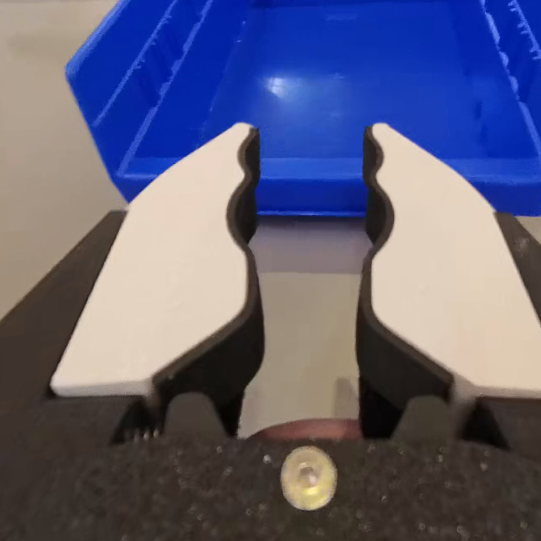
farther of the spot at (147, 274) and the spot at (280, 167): The spot at (280, 167).
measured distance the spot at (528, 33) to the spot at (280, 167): 13.9 cm.
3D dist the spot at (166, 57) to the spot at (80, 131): 10.5 cm.
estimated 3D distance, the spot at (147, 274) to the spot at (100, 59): 16.2 cm.
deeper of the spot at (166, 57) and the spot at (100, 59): The spot at (166, 57).
